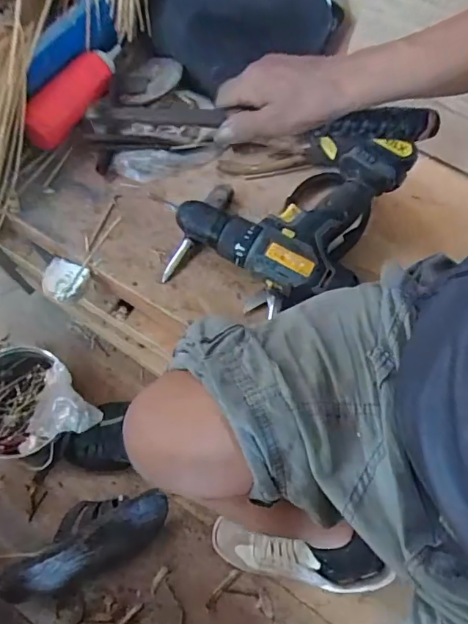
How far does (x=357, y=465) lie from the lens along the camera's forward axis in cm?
39.2

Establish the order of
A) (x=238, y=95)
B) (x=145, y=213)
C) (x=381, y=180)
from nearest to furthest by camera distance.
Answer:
1. (x=238, y=95)
2. (x=381, y=180)
3. (x=145, y=213)

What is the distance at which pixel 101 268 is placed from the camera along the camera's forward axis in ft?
1.854

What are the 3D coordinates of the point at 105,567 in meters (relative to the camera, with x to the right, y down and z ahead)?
(-0.189, 0.374, 0.702)

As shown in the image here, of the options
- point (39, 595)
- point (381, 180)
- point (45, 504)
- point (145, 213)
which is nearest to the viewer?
point (381, 180)

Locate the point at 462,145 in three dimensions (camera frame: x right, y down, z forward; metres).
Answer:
(0.280, -0.204, 0.586)

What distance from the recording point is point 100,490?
2.450 feet

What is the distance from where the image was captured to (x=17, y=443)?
738mm

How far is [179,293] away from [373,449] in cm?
27.3

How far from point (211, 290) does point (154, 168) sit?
0.598 feet

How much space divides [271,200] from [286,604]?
0.571 metres

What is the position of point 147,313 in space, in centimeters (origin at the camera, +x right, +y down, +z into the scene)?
(-11.0, 0.1, 61.2)

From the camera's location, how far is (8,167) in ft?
1.819

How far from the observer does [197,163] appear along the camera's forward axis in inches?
24.05

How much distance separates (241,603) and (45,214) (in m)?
0.598

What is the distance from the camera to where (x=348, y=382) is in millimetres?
399

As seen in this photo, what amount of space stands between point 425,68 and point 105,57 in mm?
437

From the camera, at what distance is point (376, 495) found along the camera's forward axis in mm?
376

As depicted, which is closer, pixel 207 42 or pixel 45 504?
pixel 207 42

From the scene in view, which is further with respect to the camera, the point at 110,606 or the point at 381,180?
the point at 110,606

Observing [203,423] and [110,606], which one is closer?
[203,423]

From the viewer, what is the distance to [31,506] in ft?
2.424

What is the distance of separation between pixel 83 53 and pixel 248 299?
0.377 metres
